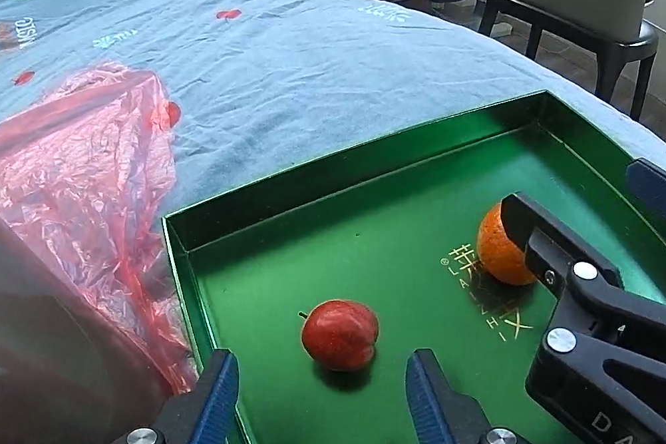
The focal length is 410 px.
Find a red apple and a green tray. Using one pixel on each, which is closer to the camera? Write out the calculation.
Red apple: pixel (339, 333), depth ≈ 17.1 cm
Green tray: pixel (249, 285), depth ≈ 22.4 cm
Compare the depths: 17.1 < 22.4
Answer: red apple
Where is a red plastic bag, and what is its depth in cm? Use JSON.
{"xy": [70, 177], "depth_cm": 28.3}
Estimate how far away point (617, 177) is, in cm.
23.4
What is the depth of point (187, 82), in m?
0.382
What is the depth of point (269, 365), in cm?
19.4
